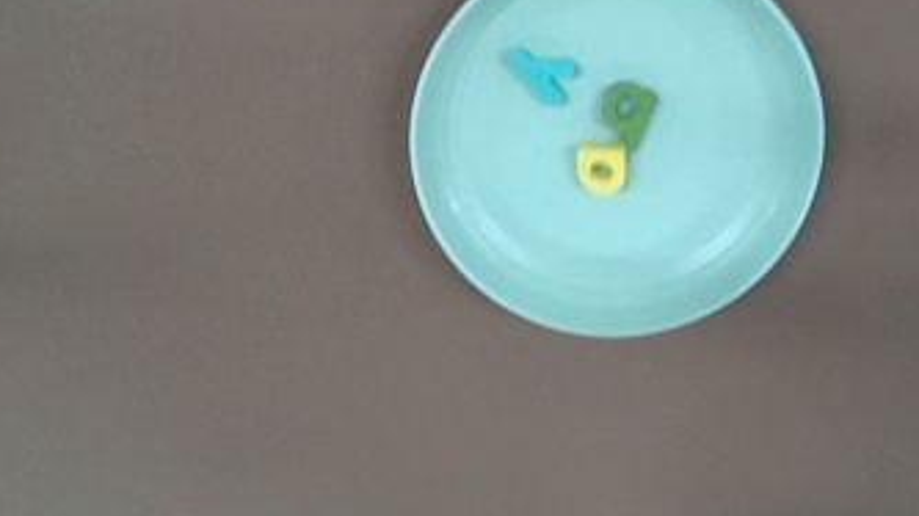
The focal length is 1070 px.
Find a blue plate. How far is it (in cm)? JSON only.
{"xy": [699, 150], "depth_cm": 53.0}
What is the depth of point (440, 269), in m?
0.560
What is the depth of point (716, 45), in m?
0.512
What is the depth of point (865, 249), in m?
0.548
